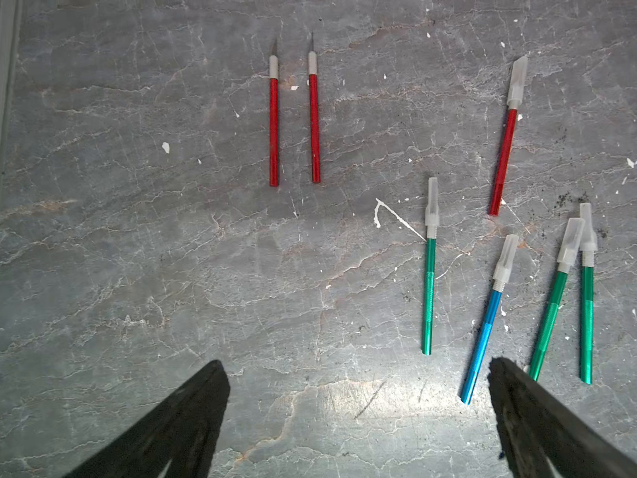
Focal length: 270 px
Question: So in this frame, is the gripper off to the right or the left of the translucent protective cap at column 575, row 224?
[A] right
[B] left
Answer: B

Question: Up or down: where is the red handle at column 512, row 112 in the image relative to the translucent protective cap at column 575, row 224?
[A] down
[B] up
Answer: B

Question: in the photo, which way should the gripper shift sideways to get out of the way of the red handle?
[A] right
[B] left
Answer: B

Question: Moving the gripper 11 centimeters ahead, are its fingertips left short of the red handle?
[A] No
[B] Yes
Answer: B

